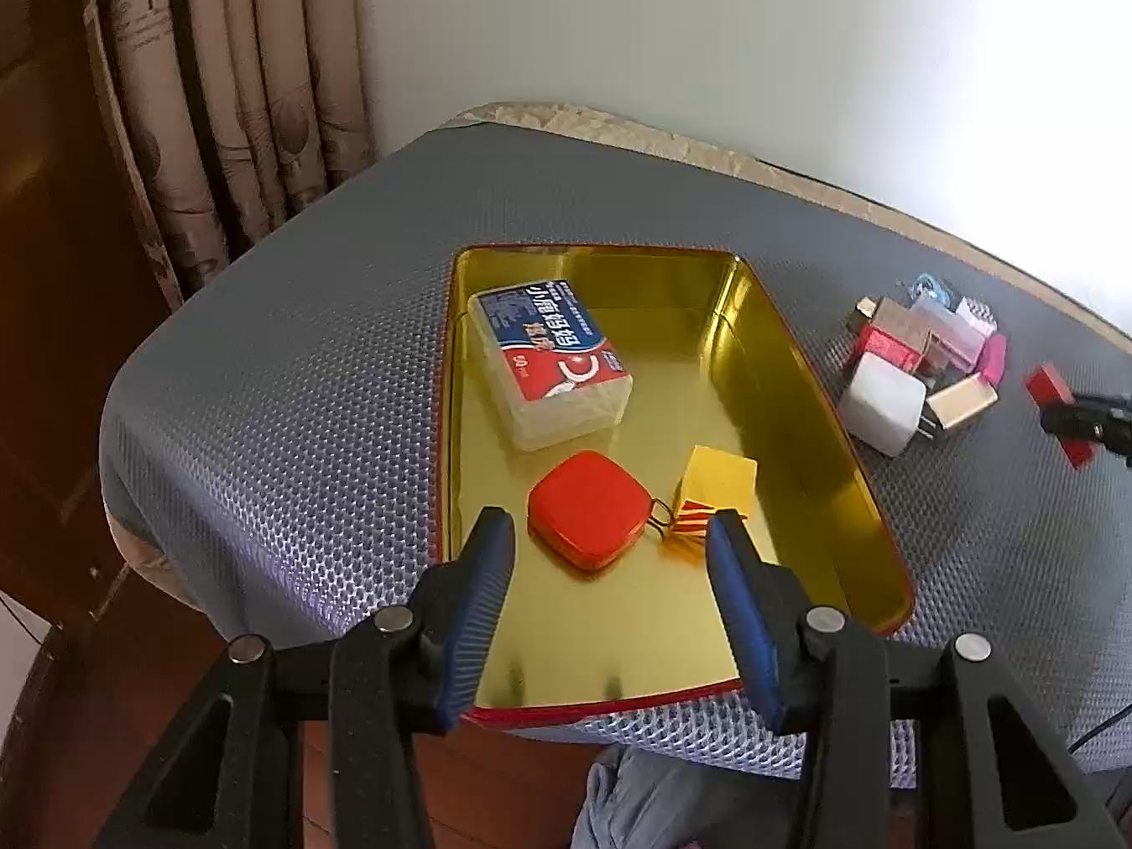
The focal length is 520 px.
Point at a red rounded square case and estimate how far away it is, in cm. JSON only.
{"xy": [588, 510], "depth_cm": 21.3}
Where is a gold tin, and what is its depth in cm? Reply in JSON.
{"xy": [819, 406], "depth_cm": 23.5}
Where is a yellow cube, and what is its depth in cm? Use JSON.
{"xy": [715, 490], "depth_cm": 21.2}
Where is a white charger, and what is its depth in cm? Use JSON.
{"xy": [882, 403], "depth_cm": 26.8}
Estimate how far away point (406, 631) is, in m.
0.07
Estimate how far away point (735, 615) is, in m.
0.09
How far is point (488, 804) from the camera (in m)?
0.55
